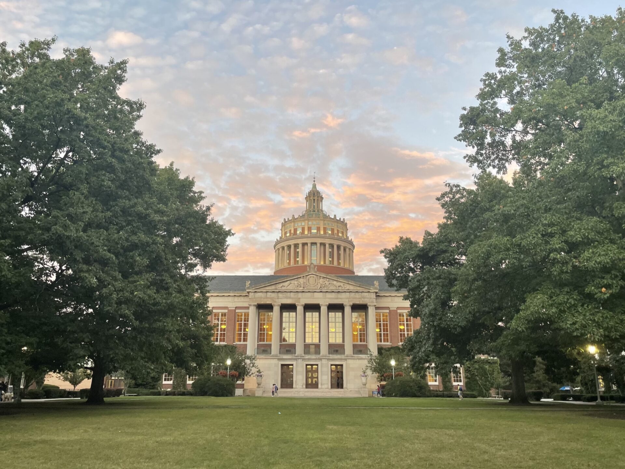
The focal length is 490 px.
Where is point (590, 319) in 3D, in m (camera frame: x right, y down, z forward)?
(8.60, 2.64, 15.13)

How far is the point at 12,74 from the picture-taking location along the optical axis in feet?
69.4

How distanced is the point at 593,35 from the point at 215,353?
92.8 ft

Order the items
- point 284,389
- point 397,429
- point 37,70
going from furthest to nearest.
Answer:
point 284,389, point 37,70, point 397,429

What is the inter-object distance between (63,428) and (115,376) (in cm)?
5715

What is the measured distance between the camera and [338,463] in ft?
28.6

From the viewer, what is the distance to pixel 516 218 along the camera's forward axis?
18.2 m

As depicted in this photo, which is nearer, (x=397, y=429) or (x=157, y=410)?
(x=397, y=429)

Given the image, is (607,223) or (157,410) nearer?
(607,223)

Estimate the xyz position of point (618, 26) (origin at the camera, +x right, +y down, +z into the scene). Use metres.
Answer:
(11.73, -7.95, 18.73)

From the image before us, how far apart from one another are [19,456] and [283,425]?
751 cm

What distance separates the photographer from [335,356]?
65.4 meters

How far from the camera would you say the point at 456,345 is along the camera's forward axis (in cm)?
2877

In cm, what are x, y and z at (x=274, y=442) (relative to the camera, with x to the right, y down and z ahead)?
(-86, 478, 1123)

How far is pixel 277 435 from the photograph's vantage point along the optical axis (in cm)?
1252

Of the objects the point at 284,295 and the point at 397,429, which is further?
the point at 284,295

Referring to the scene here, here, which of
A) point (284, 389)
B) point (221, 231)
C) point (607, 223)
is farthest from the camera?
point (284, 389)

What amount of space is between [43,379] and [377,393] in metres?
36.6

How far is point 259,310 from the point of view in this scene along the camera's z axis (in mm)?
70875

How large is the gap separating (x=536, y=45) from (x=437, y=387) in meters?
53.7

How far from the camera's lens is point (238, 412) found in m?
21.5

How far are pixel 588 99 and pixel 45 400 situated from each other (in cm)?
4458

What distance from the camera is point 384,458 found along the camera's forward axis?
923cm
